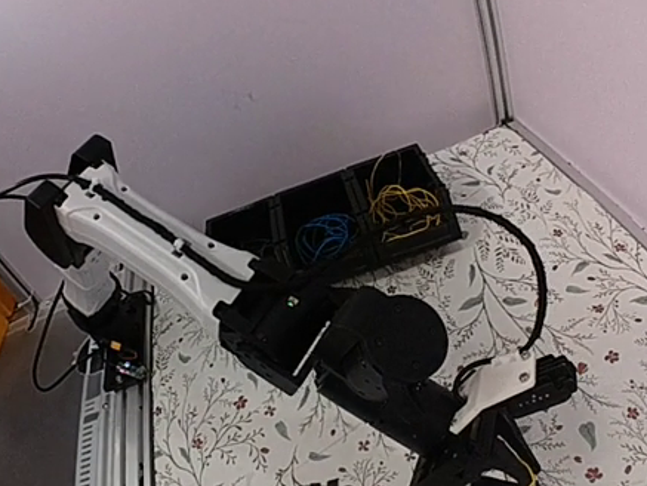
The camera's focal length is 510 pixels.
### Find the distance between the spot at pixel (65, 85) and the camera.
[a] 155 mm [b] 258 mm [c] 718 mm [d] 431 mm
c

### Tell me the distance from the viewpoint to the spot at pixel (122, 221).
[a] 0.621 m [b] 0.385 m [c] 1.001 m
b

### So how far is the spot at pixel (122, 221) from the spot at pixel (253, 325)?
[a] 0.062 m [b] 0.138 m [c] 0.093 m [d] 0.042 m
b

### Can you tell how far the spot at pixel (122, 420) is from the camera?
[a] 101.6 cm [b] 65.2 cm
b

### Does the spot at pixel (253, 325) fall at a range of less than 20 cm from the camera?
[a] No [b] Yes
a

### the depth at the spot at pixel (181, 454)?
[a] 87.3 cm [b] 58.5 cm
b

